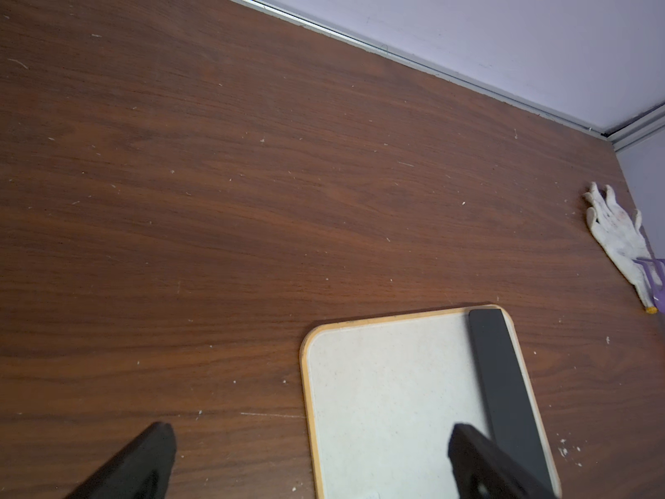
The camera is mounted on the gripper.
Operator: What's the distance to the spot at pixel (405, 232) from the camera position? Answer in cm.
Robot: 31.1 cm
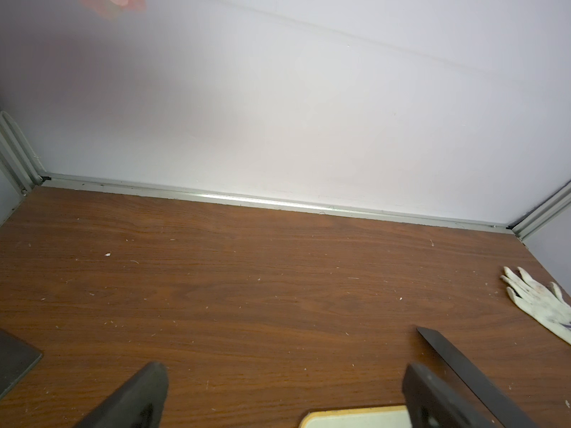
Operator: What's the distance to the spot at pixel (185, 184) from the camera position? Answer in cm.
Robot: 49.3 cm
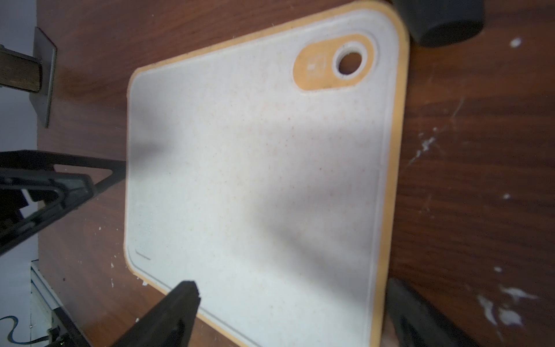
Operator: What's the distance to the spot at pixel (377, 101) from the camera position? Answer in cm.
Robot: 9.6 cm
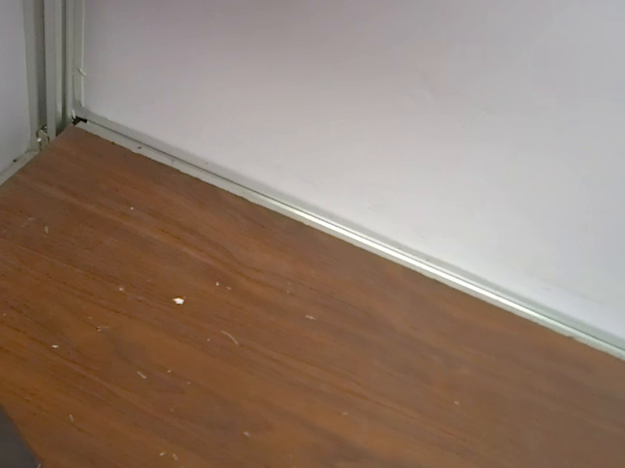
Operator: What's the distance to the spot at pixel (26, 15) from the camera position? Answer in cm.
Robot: 38.4 cm
